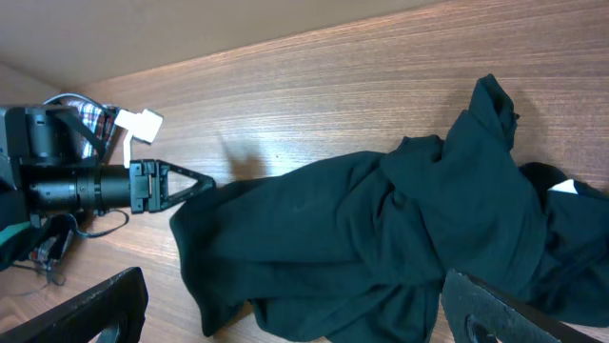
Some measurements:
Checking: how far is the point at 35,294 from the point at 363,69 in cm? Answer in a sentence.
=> Going straight from the point at 35,294 to the point at 363,69 covers 80.3 cm.
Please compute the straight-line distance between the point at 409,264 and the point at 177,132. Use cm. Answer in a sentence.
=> The distance from the point at 409,264 to the point at 177,132 is 45.8 cm.
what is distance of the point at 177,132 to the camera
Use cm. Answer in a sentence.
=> The photo places the point at 177,132 at a depth of 56.6 cm.
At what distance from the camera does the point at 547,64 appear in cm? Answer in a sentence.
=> Looking through the camera, the point at 547,64 is about 30.3 cm away.
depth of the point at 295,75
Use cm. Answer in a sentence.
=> The distance from the camera to the point at 295,75 comes out to 46.2 cm.
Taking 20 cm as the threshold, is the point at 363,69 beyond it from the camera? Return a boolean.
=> true
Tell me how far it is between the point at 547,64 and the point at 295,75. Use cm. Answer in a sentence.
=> The distance separating the point at 547,64 and the point at 295,75 is roughly 30.1 cm.
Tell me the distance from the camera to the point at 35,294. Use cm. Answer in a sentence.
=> The z-distance from the camera to the point at 35,294 is 65.4 cm.
